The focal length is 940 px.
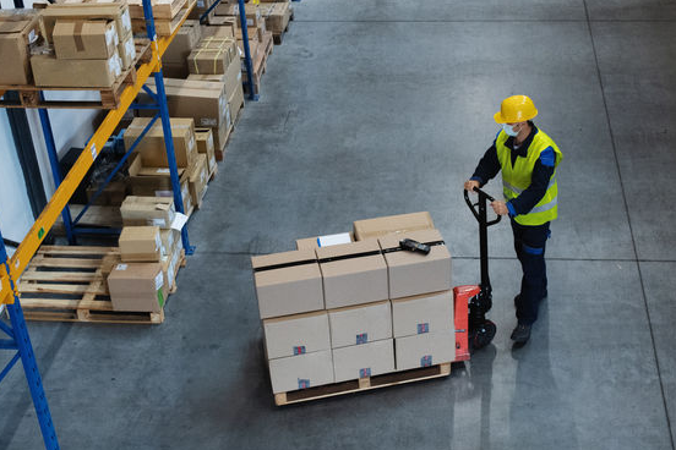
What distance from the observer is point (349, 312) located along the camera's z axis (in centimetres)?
668

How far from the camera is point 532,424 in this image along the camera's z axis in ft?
21.8

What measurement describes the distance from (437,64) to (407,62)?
0.40 metres

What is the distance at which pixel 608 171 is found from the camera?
9.48m

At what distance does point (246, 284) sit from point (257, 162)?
2141mm

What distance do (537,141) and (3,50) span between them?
373cm

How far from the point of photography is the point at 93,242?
8877 millimetres

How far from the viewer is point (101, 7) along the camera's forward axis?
6598 millimetres

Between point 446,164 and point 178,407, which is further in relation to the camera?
point 446,164

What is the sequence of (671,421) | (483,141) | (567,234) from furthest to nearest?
1. (483,141)
2. (567,234)
3. (671,421)

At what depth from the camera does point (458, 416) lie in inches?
267

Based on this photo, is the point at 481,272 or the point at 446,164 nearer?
the point at 481,272

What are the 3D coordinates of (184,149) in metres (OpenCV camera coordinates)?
(-1.45, -0.71, 8.89)

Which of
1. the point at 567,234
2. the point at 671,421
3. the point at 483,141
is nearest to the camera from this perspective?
the point at 671,421

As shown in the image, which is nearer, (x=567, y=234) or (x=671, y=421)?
(x=671, y=421)

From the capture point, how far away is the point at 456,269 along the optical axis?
8185 mm

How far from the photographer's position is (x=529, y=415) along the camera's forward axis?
22.1 ft

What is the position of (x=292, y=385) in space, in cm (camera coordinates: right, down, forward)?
(-33, 117, 689)

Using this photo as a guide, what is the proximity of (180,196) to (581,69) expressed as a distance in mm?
5527

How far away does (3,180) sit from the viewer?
26.0 feet

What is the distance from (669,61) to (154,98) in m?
6.63

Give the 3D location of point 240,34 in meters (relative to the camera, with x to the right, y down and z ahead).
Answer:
(-1.20, -2.34, 11.50)

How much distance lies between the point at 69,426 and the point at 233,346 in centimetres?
139
